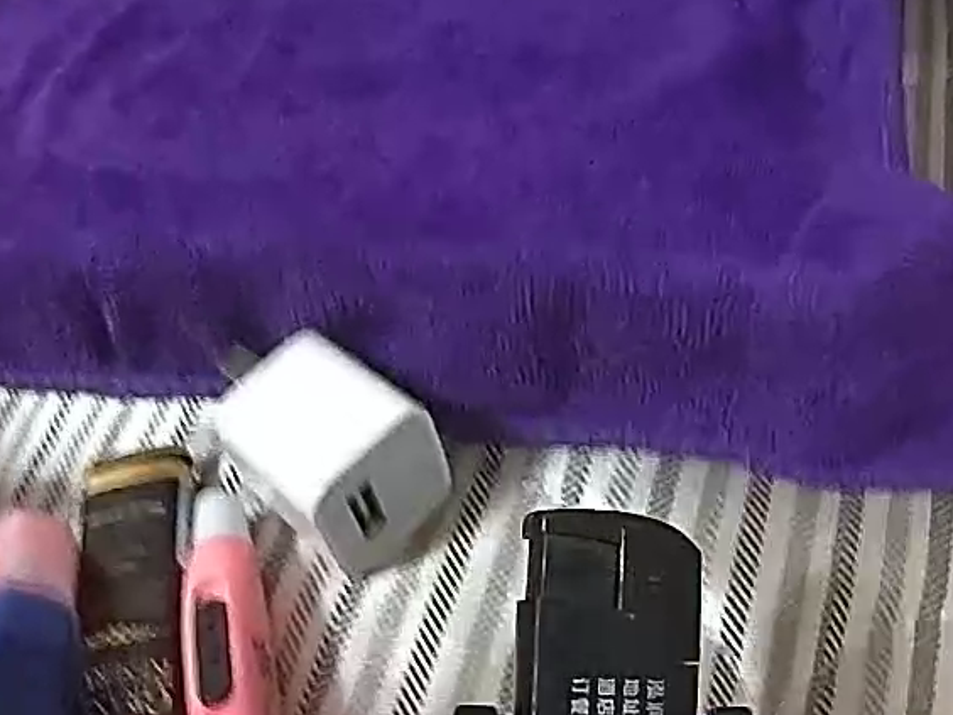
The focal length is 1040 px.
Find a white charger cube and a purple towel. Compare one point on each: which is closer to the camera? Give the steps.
White charger cube: at (338, 445), depth ≈ 15.8 cm
Purple towel: at (379, 102), depth ≈ 24.1 cm
Compare the depths: 15.8 < 24.1
Answer: white charger cube
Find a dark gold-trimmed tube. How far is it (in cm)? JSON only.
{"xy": [124, 656], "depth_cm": 15.6}
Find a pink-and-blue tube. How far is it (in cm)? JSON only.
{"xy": [14, 633], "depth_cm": 14.1}
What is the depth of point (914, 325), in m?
0.157
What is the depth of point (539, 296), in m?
0.161
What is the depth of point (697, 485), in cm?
17.8
